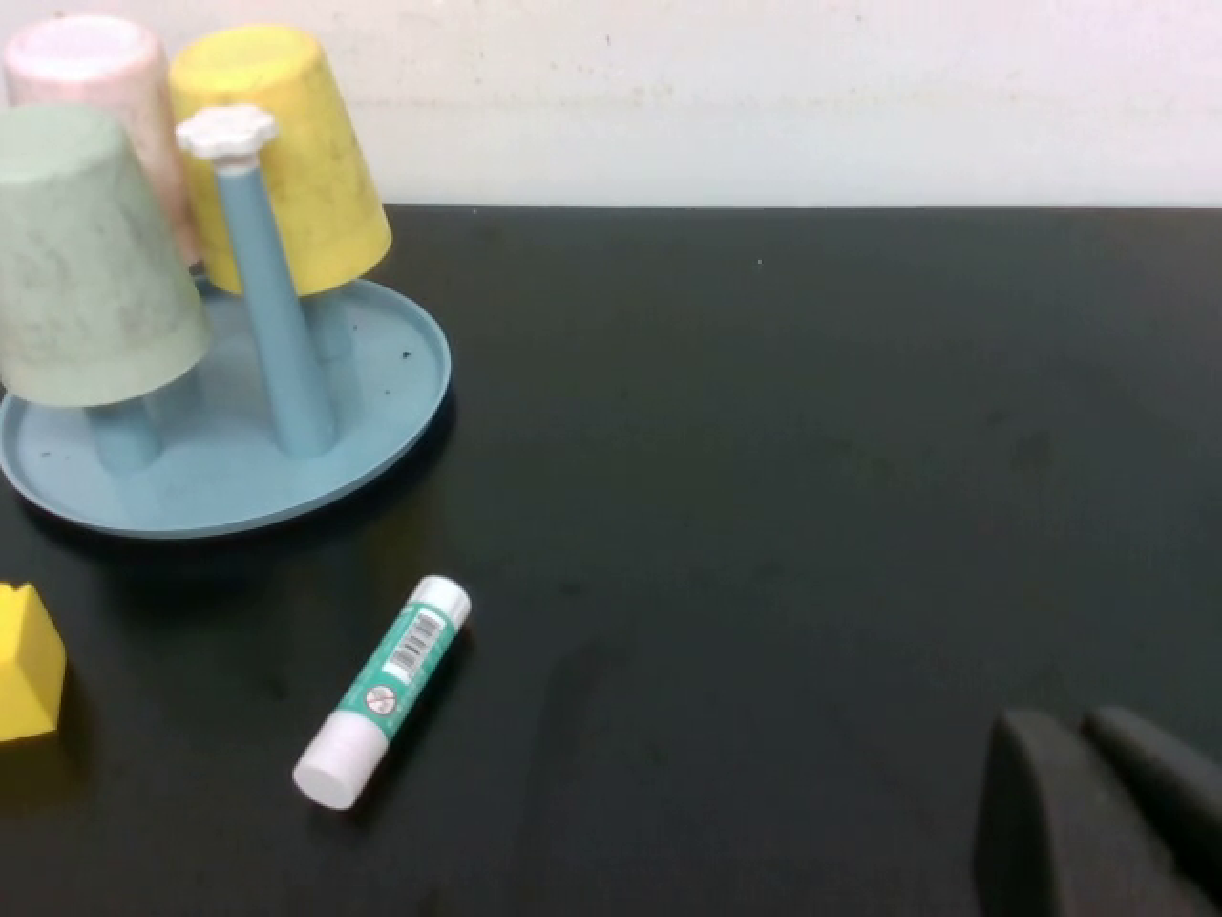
true length of the glue stick: 8.4 cm
the glue stick physical width: 1.8 cm
the glue stick camera range: 32.9 cm
